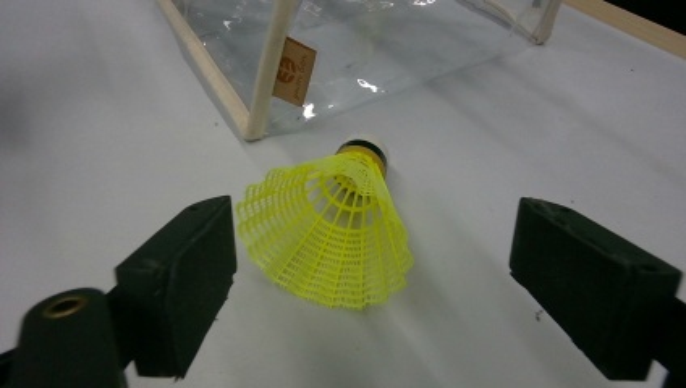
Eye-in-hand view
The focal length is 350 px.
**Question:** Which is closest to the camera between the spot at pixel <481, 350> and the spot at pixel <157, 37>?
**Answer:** I'd say the spot at pixel <481, 350>.

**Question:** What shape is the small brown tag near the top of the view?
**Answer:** The tag is roughly rectangular.

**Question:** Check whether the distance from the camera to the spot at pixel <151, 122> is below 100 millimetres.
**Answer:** no

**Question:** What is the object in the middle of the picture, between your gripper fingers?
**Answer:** A shuttlecock

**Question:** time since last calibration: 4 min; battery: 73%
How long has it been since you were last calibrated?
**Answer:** 4 minutes

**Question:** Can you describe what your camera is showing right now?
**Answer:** I'm looking down at a pale, flat surface with a bright yellow shuttlecock lying between my two dark gripper fingers. Behind it is a clear plastic bag or case with light-coloured edging and a small brown tag.

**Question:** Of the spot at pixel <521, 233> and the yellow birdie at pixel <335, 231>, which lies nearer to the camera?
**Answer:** The spot at pixel <521, 233>, by the look of it.

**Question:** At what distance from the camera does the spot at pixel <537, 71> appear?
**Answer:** 251 millimetres or so.

